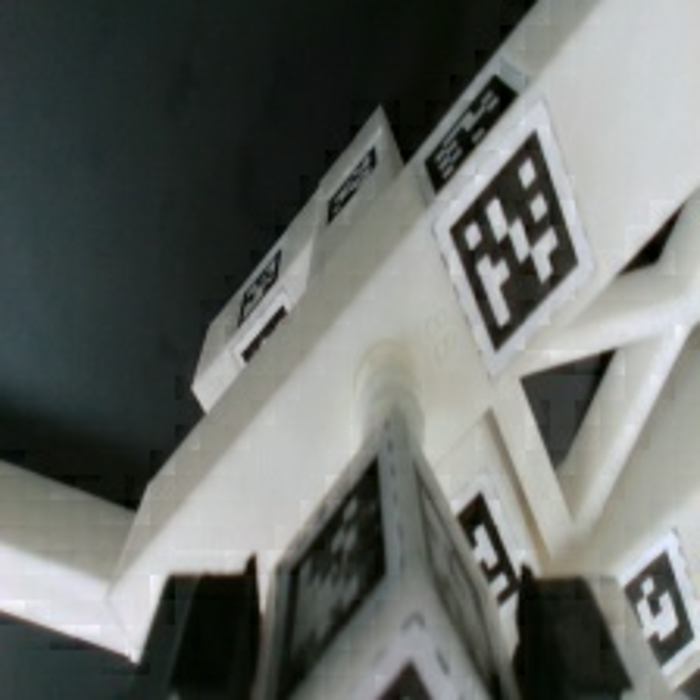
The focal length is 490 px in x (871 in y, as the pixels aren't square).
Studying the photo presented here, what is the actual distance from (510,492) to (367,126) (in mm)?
109

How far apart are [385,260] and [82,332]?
0.561ft

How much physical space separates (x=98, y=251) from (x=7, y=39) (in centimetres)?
5.7

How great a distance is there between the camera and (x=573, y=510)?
0.14m

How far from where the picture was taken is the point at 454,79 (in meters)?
0.20

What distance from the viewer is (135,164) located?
208 mm

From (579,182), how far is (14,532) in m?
0.24

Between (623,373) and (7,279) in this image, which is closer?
(623,373)

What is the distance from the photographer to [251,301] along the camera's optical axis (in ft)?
0.67

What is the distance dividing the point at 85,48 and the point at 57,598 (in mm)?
134

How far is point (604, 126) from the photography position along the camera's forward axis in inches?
4.20

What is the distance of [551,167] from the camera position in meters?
0.11

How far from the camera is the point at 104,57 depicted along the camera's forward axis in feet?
0.65

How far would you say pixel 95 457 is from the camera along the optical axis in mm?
239

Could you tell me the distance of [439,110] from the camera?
0.672 ft

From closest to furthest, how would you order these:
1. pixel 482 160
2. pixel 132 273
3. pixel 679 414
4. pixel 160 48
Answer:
pixel 482 160
pixel 679 414
pixel 160 48
pixel 132 273

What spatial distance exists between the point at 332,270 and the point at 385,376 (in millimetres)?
32

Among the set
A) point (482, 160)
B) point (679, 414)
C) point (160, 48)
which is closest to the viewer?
point (482, 160)

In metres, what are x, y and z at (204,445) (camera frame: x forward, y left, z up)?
(0.139, 0.042, -0.016)

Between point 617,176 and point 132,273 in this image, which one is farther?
point 132,273

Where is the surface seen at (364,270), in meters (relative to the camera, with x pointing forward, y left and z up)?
(0.120, -0.002, 0.010)

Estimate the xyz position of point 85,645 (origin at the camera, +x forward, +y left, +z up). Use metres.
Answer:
(0.268, 0.145, -0.092)

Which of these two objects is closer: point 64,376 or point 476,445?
point 476,445
